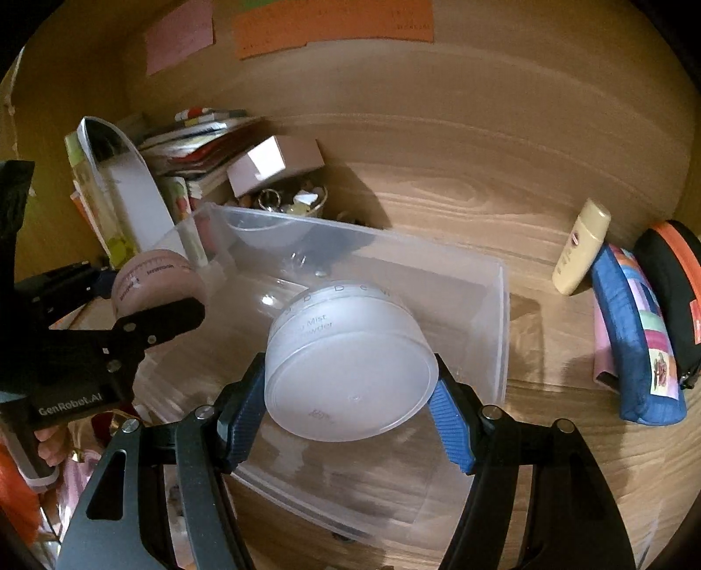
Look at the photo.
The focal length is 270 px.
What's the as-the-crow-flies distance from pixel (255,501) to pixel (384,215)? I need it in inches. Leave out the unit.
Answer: 11.5
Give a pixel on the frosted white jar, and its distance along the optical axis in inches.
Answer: (350,363), 3.3 inches
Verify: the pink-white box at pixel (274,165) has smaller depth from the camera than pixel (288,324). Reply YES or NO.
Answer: NO.
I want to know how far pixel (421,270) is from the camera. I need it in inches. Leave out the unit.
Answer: 6.9
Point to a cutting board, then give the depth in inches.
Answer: Not visible.
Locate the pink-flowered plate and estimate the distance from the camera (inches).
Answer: No pink-flowered plate visible.
